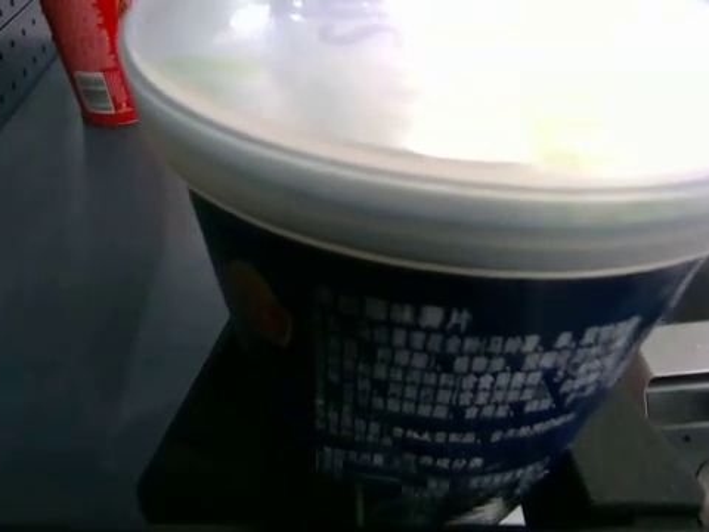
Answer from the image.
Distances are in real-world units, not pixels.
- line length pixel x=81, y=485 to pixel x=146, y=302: 10.4 cm
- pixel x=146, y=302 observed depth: 28.3 cm
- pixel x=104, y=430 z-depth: 22.9 cm
